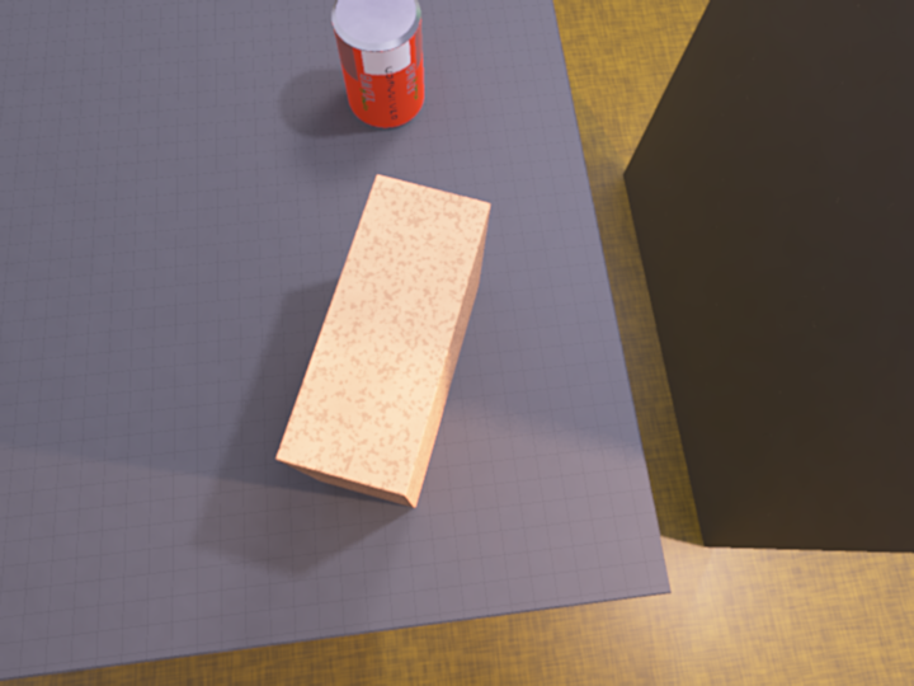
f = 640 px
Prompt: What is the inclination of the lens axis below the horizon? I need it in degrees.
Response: 73

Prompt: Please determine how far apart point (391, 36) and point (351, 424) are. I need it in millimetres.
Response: 328

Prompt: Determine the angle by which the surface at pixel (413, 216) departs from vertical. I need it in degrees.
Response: 90

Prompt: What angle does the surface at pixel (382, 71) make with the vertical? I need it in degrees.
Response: 0

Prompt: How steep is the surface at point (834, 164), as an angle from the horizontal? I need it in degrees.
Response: 90

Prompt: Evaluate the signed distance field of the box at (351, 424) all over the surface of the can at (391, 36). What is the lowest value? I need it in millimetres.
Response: 140

